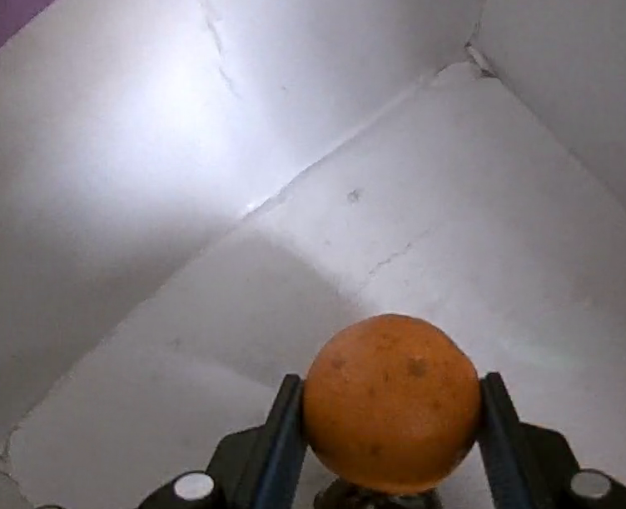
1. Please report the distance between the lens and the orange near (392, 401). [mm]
About 96 mm
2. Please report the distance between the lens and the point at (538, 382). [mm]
About 146 mm
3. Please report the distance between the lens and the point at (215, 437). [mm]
About 154 mm
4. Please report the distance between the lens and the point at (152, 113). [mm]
About 116 mm
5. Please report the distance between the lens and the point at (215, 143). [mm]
About 138 mm
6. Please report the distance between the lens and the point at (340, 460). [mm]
About 97 mm
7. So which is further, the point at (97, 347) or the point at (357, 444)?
The point at (97, 347)
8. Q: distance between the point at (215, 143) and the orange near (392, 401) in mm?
About 84 mm
